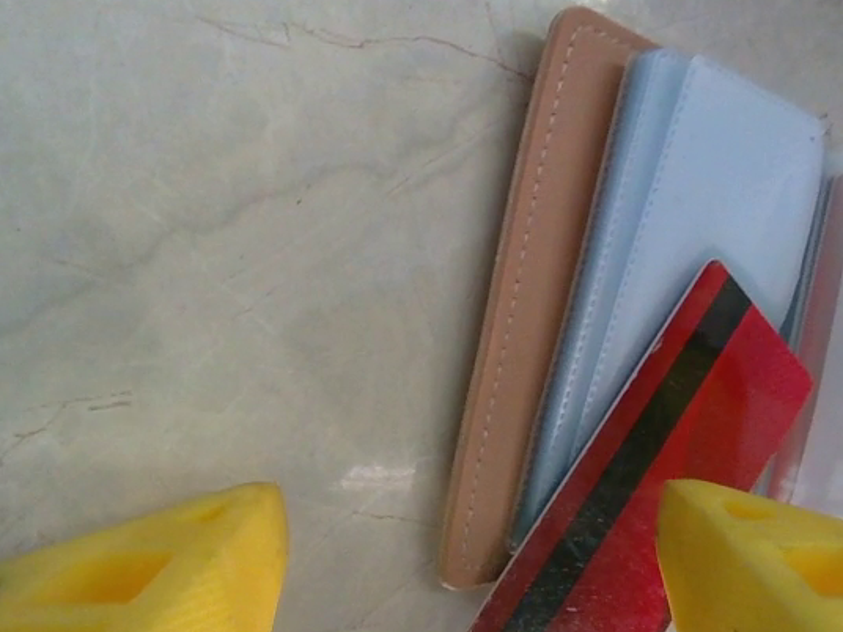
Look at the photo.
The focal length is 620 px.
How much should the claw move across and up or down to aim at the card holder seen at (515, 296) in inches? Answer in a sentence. In the plane normal to the approach direction, the tool must move to align with the card holder seen at (515, 296) by 0 inches to the right and 1 inch up.
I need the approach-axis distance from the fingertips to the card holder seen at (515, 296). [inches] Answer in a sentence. The fingertips would draw level with the card holder seen at (515, 296) after a forward move of 1 inch.
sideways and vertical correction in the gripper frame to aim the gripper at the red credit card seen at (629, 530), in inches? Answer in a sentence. The in-plane displacement from the gripper axis to the red credit card seen at (629, 530) amounts to 1 inch to the right and 1 inch down.
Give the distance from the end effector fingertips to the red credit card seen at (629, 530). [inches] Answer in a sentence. The Euclidean distance from the gripper fingertips to the red credit card seen at (629, 530) is 2 inches.
